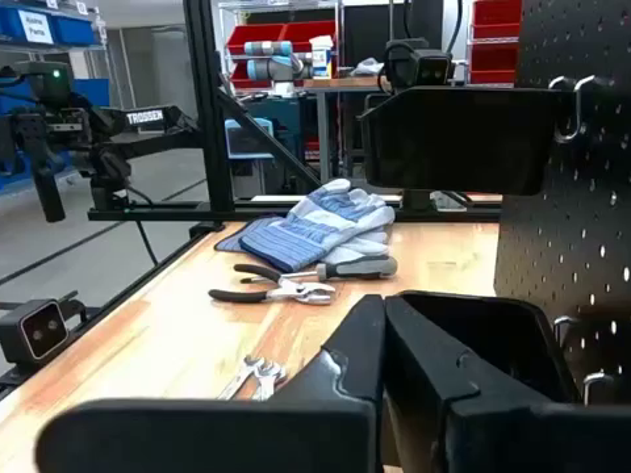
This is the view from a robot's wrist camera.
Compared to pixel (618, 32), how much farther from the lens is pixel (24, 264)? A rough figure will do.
2.7 metres
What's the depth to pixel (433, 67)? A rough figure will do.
0.6 metres
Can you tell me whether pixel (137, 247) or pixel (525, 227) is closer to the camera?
Pixel (525, 227)
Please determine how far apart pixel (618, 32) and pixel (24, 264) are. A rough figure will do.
3.4 metres
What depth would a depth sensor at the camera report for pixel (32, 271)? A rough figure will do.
2.7 metres
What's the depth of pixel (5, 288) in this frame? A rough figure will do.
2.5 metres
